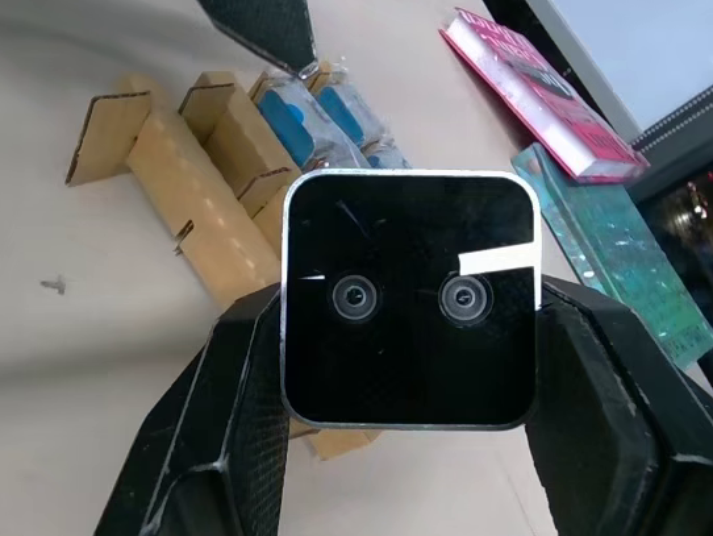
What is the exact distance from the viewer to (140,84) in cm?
20.4

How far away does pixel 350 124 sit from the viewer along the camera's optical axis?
27.4 centimetres

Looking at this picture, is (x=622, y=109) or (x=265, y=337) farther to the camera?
(x=622, y=109)

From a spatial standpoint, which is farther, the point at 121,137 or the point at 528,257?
the point at 121,137

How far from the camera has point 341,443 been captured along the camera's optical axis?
0.216m

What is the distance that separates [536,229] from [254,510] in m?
0.061

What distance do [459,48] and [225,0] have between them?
468 mm

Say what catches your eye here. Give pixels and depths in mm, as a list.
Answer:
- cardboard divider tray [163, 144]: 211 mm

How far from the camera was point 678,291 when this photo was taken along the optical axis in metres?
0.551

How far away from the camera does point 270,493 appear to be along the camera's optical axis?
75mm

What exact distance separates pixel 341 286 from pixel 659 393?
4.8 centimetres

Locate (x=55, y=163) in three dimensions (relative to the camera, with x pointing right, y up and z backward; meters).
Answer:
(-0.126, 0.044, -0.215)

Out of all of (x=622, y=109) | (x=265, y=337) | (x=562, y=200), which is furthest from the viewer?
(x=622, y=109)

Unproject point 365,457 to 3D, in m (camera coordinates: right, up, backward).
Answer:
(0.004, -0.088, -0.242)

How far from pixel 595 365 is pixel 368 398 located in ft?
0.118

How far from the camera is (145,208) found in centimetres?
23.3

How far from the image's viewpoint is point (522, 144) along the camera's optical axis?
56.7 cm

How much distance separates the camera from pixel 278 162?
235mm
